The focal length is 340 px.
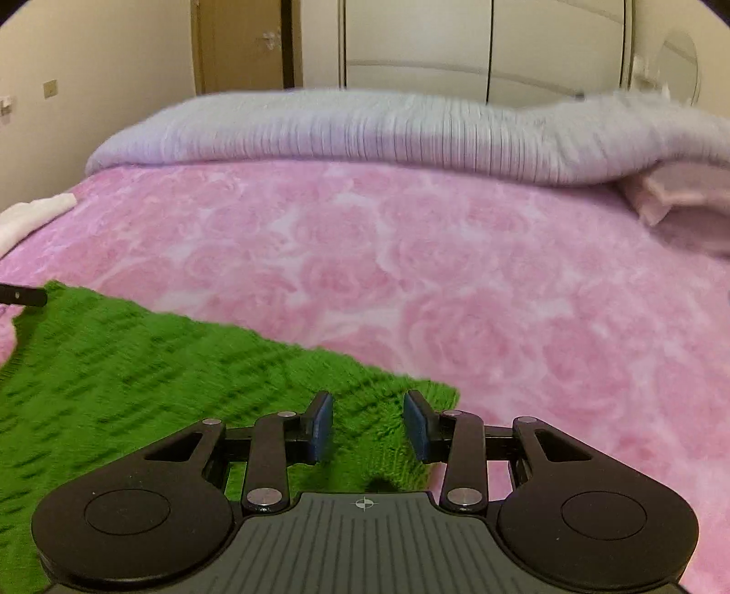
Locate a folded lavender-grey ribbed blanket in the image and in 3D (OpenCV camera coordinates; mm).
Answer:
(365,133), at (3, -357, 613)

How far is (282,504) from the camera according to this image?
0.055 metres

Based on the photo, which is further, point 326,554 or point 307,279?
point 307,279

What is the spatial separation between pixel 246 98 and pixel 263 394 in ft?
3.118

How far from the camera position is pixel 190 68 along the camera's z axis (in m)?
1.504

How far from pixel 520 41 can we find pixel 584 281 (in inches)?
66.12

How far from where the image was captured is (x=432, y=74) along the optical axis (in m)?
1.357

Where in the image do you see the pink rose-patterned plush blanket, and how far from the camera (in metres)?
[456, 273], 0.350 metres

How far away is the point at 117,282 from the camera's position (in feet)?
1.137

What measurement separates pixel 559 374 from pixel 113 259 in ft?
1.815

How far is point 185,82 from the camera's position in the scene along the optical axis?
5.029 feet

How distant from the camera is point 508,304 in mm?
309

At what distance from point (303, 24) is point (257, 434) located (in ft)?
6.162

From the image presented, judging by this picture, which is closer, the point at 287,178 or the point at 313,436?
the point at 313,436

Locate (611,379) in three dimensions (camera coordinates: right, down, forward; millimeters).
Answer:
(208, 56, 227)

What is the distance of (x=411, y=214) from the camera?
1.525 ft

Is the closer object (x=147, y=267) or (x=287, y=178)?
(x=147, y=267)

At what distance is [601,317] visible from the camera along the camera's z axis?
0.288 metres

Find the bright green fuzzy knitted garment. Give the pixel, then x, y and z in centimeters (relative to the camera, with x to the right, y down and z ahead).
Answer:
(151, 365), at (-13.3, 3.3, 18.2)

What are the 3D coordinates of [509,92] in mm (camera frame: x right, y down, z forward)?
(754, -1140, 1377)
